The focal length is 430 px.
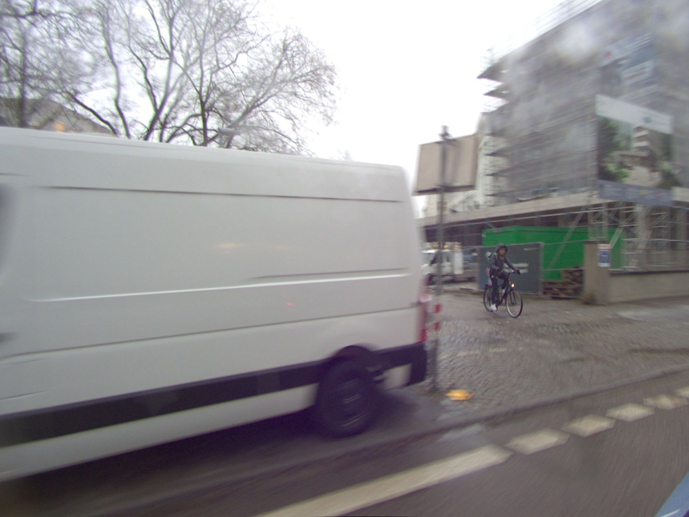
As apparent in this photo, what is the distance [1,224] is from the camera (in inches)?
105

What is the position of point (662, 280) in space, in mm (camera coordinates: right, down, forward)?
(11256, 739, 14587)

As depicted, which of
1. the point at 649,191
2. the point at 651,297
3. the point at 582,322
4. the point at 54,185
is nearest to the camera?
the point at 54,185

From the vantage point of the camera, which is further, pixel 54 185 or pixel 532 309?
pixel 532 309

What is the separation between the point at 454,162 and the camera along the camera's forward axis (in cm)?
531

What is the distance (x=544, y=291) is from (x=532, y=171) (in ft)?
91.4

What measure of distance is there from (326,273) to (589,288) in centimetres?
1233

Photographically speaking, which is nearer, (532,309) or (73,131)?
(73,131)

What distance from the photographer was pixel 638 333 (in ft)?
28.3

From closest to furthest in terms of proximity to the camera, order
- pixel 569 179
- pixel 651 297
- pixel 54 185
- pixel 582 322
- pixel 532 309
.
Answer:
pixel 54 185 < pixel 582 322 < pixel 532 309 < pixel 651 297 < pixel 569 179

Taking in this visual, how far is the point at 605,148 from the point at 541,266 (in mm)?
4344

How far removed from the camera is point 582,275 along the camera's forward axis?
15847 mm

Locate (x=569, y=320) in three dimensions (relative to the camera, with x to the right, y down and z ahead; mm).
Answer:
(5386, 1420, 9991)

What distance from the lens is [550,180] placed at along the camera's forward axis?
35888 mm

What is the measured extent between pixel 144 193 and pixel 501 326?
792 centimetres

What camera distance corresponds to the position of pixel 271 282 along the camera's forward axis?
345cm

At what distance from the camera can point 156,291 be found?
9.96 ft

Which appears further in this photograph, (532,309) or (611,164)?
(611,164)

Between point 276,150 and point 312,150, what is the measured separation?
0.41 m

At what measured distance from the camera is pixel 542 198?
32387 mm

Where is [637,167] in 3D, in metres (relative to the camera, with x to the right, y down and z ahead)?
(10.64, -3.16, 14.94)

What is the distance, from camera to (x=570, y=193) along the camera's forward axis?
3012 cm

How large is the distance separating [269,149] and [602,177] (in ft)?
46.3
